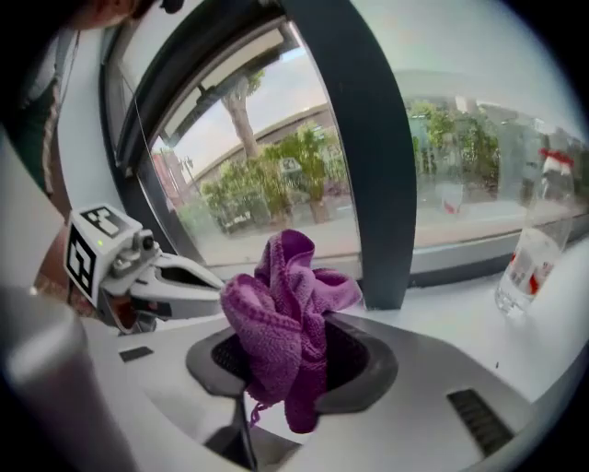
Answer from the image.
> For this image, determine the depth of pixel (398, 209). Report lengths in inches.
5.6 inches.
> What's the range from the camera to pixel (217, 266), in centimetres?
51.6 centimetres.
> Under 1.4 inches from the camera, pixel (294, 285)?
Nope.
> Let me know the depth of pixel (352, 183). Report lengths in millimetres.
148 millimetres.
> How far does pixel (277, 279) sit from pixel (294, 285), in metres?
0.012 metres.
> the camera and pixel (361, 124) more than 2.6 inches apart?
Yep.
